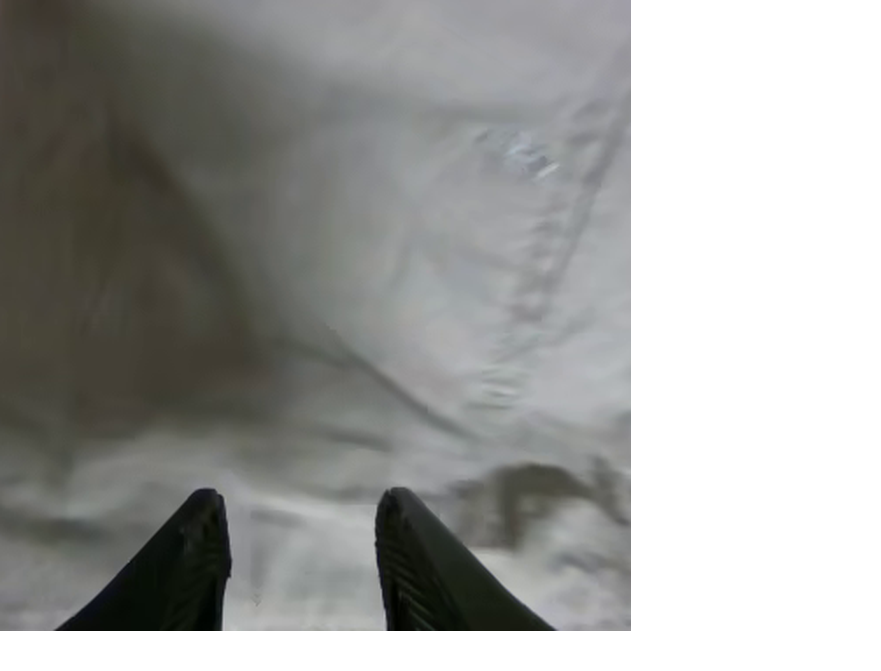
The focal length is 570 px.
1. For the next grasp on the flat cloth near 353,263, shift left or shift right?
Right.
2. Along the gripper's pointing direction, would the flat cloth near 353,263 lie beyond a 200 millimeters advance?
Nope.
